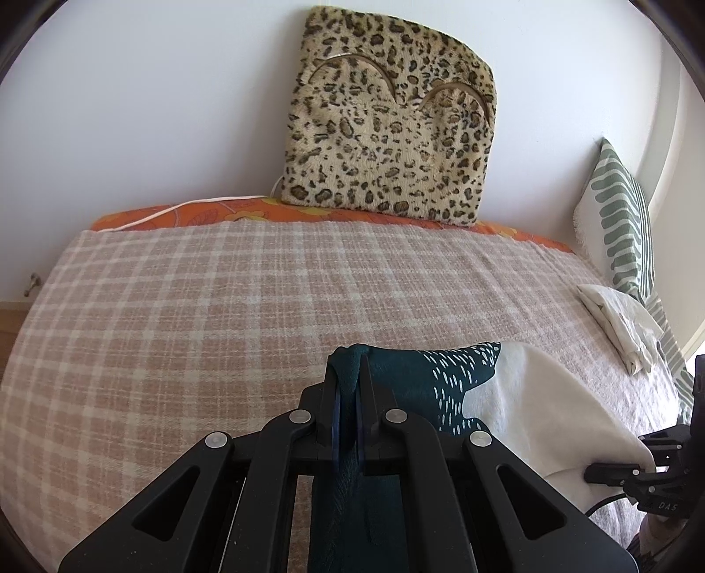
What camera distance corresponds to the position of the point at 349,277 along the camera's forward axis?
0.939ft

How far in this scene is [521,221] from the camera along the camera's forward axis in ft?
2.072

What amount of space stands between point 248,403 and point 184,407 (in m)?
0.049

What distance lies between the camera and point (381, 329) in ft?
0.793

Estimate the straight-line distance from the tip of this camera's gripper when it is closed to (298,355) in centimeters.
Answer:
8.6

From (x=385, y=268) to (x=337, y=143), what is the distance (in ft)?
0.698

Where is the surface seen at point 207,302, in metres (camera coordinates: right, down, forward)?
(-0.128, 0.009, 0.227)

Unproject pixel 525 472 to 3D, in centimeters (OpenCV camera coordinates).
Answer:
(4.9, 4.9, 4.9)

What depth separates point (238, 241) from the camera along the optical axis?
30.1 centimetres

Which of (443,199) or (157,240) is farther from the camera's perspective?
(443,199)

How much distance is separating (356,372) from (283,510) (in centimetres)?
6.5

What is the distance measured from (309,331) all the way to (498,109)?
0.590 m

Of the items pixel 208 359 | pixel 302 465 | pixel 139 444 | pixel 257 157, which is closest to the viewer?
pixel 302 465

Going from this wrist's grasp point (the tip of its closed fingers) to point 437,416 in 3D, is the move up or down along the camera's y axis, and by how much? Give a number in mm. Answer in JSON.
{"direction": "down", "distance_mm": 40}

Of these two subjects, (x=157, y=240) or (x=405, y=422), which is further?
(x=157, y=240)

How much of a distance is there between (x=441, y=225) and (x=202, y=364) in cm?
41.5

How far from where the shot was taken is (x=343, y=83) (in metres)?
0.320

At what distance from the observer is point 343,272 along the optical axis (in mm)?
292

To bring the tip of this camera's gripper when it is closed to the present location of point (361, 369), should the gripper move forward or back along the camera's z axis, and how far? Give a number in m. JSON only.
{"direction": "back", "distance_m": 0.026}

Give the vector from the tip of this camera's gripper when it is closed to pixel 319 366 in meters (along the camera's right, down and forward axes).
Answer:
(-0.020, 0.022, 0.073)

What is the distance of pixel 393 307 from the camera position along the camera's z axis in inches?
10.43

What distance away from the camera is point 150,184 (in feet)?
1.249

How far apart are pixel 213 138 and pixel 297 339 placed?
386mm

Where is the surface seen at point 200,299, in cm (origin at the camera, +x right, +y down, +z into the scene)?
(-13.7, 0.7, 22.8)

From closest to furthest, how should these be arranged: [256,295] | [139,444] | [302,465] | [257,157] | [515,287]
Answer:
[302,465]
[139,444]
[256,295]
[515,287]
[257,157]

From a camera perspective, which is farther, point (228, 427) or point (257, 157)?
point (257, 157)

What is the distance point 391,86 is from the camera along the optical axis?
33.4 centimetres
